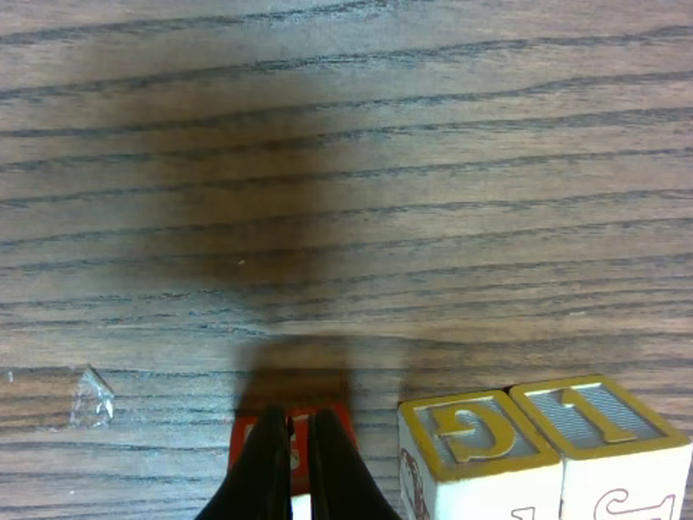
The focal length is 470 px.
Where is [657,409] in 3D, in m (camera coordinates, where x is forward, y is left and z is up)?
(0.144, -0.091, -0.044)

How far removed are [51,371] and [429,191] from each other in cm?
10.2

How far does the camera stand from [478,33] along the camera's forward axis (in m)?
0.10

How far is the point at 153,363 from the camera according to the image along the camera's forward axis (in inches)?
4.46

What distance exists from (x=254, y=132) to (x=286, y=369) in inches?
2.33

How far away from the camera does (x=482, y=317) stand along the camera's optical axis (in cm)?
12.5

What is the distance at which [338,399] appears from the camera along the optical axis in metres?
0.12

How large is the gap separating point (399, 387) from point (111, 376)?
74mm

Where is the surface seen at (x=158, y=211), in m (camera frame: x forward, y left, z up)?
(0.103, 0.043, 0.011)

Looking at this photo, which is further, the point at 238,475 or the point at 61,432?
the point at 61,432

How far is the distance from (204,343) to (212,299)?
1.2 cm

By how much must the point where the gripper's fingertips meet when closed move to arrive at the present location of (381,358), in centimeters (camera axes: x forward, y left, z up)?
(2.9, -1.6, 0.9)

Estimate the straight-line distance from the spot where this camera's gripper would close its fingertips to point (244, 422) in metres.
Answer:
0.03

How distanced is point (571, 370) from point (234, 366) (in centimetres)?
9.2

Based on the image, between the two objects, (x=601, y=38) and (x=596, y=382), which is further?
(x=596, y=382)

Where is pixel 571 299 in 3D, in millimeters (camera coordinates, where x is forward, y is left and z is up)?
(128, -59, -10)

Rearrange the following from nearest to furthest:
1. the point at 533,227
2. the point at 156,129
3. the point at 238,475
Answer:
the point at 238,475, the point at 156,129, the point at 533,227

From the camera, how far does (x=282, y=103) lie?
102 millimetres

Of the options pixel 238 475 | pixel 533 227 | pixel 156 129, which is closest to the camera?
pixel 238 475

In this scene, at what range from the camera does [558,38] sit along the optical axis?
0.354 feet

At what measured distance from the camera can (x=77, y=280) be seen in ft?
0.34

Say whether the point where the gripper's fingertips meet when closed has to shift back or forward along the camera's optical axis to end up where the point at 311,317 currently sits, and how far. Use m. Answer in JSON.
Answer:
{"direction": "forward", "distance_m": 0.022}

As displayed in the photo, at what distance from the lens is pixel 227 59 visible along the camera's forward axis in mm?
97

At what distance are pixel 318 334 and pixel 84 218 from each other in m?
0.06

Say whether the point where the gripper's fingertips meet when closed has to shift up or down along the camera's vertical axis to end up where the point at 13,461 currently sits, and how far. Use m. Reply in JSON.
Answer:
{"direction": "down", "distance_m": 0.018}

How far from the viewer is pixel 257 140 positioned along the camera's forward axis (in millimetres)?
103
